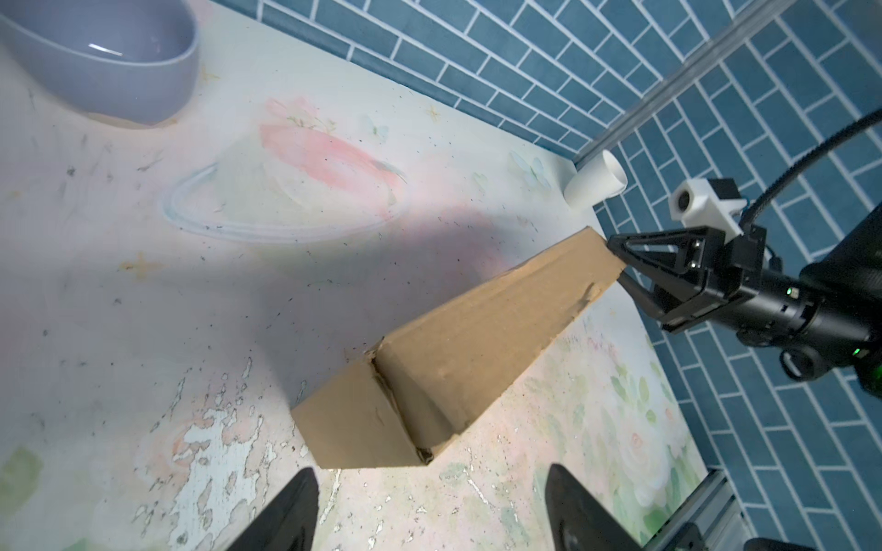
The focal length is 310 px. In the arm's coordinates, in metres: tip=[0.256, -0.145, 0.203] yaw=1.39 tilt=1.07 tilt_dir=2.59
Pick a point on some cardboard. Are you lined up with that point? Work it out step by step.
Cardboard: at (387, 414)
Where the gripper would land if it went straight down: (290, 471)
Error right in the image ≈ 0.003 m
Error up in the image ≈ 0.020 m
Image right, in the arm's axes = (cos(yaw), sin(yaw)) = (cos(1.39), sin(1.39)) = (0.180, 0.984)
Image up, in the arm's axes = (-sin(yaw), cos(yaw)) = (-0.984, 0.180)
Move = error right × image right + error up × image up = 0.003 × (0.180, 0.984) + 0.020 × (-0.984, 0.180) = (-0.019, 0.007) m
Goal = tip + move = (0.256, -0.145) + (-0.019, 0.007) = (0.237, -0.138) m
Length of the move = √((-0.019)² + 0.007²) = 0.02025 m
Lined up (within 0.02 m)? 0.02025 ≥ 0.02, so no
